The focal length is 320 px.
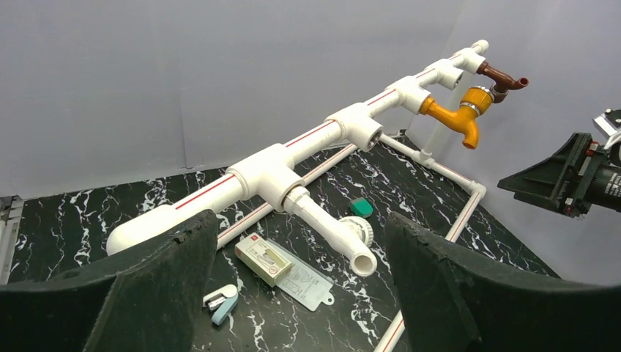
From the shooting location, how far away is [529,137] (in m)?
0.793

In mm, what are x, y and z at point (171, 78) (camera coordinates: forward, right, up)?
(677, -286, 217)

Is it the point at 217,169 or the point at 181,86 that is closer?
the point at 181,86

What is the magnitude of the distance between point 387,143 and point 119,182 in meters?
0.793

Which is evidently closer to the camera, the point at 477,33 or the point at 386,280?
the point at 386,280

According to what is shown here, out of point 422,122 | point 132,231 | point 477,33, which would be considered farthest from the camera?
point 422,122

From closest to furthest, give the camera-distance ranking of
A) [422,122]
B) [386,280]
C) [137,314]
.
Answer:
[137,314] → [386,280] → [422,122]

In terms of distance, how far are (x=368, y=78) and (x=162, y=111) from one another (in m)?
0.566

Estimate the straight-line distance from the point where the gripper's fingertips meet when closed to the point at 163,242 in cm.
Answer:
6.5

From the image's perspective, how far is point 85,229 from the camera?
65.7 centimetres

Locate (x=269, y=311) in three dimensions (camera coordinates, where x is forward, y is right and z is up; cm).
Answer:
(58.7, -6.6, -24.5)

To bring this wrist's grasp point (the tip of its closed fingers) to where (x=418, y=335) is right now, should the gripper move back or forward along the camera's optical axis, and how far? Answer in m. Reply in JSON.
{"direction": "back", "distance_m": 0.043}

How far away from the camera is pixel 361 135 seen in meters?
0.373

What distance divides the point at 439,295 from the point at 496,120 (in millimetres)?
932

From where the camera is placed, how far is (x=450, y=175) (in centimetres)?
95.9

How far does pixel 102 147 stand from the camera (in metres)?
0.709

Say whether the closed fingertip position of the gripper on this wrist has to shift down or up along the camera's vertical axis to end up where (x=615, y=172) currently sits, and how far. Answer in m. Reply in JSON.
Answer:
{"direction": "up", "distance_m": 0.026}

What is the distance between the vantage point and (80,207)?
0.698 meters

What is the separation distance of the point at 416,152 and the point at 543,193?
57.6 cm

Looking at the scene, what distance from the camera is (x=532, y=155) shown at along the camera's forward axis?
0.793 meters

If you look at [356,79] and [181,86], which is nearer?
[181,86]

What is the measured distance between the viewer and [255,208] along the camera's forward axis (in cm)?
77.1

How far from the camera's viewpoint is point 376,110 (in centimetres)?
42.1

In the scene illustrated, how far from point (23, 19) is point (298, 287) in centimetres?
66.6

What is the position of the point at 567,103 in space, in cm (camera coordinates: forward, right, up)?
(71.0, 59.6, 17.1)

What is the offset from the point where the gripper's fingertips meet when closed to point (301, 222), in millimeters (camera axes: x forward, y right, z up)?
(612, -6, -86)

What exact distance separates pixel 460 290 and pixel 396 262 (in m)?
0.054
